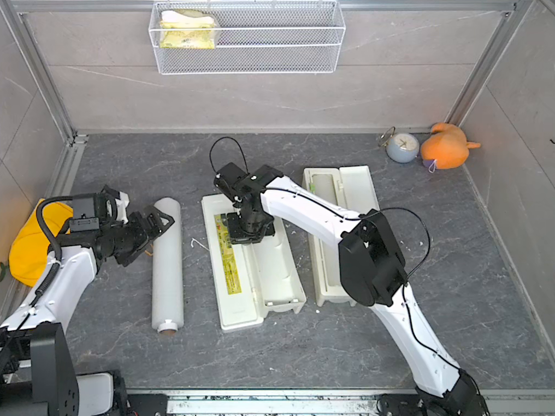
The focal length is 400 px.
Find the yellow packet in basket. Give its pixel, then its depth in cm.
(179, 29), 88.5 cm
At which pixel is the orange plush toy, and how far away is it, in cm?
(447, 144), 109.3 cm
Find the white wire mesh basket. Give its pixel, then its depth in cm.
(209, 36), 88.4 cm
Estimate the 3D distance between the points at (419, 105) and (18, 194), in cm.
114.4
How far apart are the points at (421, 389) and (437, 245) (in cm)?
40.7
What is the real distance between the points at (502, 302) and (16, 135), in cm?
121.6
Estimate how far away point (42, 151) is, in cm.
115.8
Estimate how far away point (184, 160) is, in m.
1.162
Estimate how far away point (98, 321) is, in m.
0.871
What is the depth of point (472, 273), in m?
0.937
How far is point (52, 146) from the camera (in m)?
1.193
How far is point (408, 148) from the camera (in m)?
1.136
